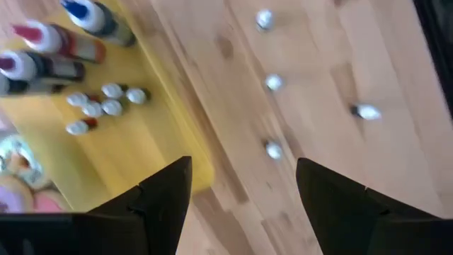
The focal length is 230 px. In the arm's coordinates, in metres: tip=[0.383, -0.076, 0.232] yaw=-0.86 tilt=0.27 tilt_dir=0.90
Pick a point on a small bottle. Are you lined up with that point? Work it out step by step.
Small bottle: at (47, 38)
Where the gripper would land: (244, 130)
Gap right in the picture: about -0.193 m
Gap up in the picture: about 0.100 m
Picture right, in the arm's axes = (cos(yaw), sin(yaw)) = (cos(-0.86), sin(-0.86)) = (0.652, -0.758)
Picture up, in the arm's axes = (-sin(yaw), cos(yaw)) = (0.758, 0.652)
Move = gap right * picture right + gap up * picture up = -0.193 * (0.652, -0.758) + 0.100 * (0.758, 0.652) = (-0.050, 0.211) m
New position = tip + move = (0.383, -0.076) + (-0.050, 0.211) = (0.333, 0.135) m
Length of the move = sqrt((-0.050)^2 + 0.211^2) = 0.217 m
Lined up (within 0.02 m)? 0.217 >= 0.02, so no
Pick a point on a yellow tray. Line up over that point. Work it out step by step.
Yellow tray: at (96, 163)
Where the gripper would land: (244, 130)
Gap right in the picture: about -0.222 m
Gap up in the picture: about -0.049 m
Picture right, in the arm's axes = (cos(yaw), sin(yaw)) = (cos(-0.86), sin(-0.86)) = (0.652, -0.758)
Picture up, in the arm's axes = (-sin(yaw), cos(yaw)) = (0.758, 0.652)
Move = gap right * picture right + gap up * picture up = -0.222 * (0.652, -0.758) + (-0.049) * (0.758, 0.652) = (-0.182, 0.136) m
New position = tip + move = (0.383, -0.076) + (-0.182, 0.136) = (0.201, 0.060) m
Length of the move = sqrt((-0.182)^2 + 0.136^2) = 0.227 m
Lined up to begin with (within 0.02 m)? 0.227 >= 0.02, so no
